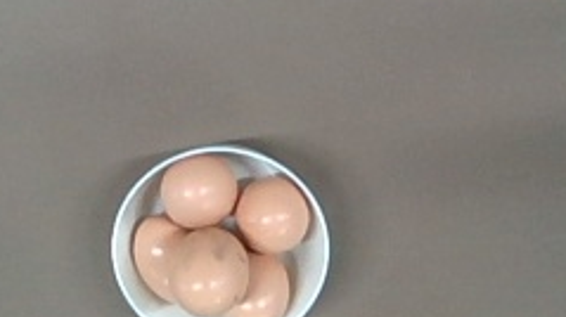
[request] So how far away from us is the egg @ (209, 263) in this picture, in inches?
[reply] 18.3 inches
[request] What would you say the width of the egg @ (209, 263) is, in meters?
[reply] 0.039 meters
